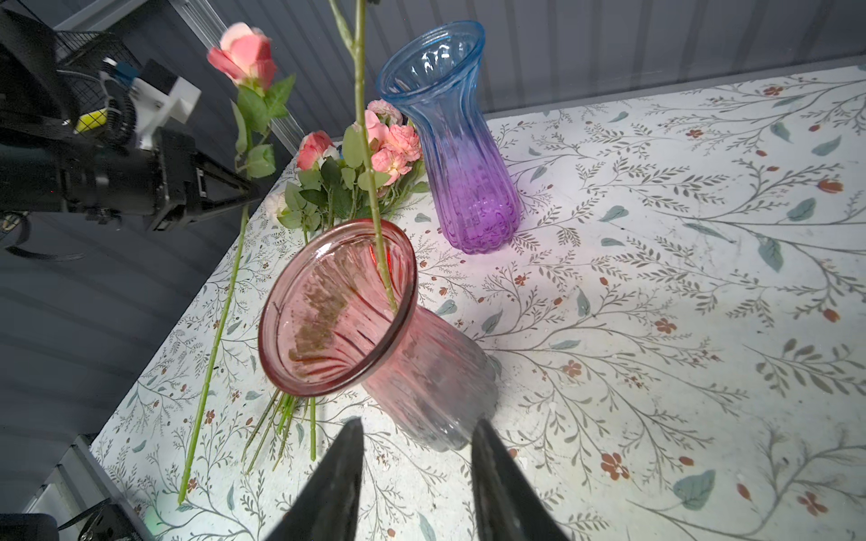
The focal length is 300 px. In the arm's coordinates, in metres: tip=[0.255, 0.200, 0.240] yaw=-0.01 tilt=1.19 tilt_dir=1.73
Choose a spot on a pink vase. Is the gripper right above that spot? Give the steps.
Pink vase: pixel (335, 341)
Spot straight below the gripper: (517, 493)
Error right in the image ≈ -0.079 m
Error up in the image ≈ 0.069 m
Image right, in the arm's axes = (cos(yaw), sin(yaw)) = (cos(-0.01), sin(-0.01)) = (1.000, -0.010)
Image up, in the arm's axes = (-sin(yaw), cos(yaw)) = (0.010, 1.000)
Move = error right × image right + error up × image up = -0.079 × (1.000, -0.010) + 0.069 × (0.010, 1.000) = (-0.078, 0.070) m
Goal = tip + move = (0.255, 0.200) + (-0.078, 0.070) = (0.177, 0.270) m
Length of the move = √((-0.078)² + 0.070²) = 0.105 m
Lined up (within 0.02 m)? 0.105 ≥ 0.02, so no
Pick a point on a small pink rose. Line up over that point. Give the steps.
Small pink rose: pixel (401, 141)
Spot straight below the gripper: (517, 493)
Error right in the image ≈ -0.075 m
Error up in the image ≈ 0.422 m
Image right, in the arm's axes = (cos(yaw), sin(yaw)) = (cos(-0.01), sin(-0.01)) = (1.000, -0.010)
Image up, in the arm's axes = (-sin(yaw), cos(yaw)) = (0.010, 1.000)
Move = error right × image right + error up × image up = -0.075 × (1.000, -0.010) + 0.422 × (0.010, 1.000) = (-0.071, 0.423) m
Goal = tip + move = (0.255, 0.200) + (-0.071, 0.423) = (0.184, 0.623) m
Length of the move = √((-0.071)² + 0.423²) = 0.429 m
Already lined up (within 0.02 m)? 0.429 ≥ 0.02, so no
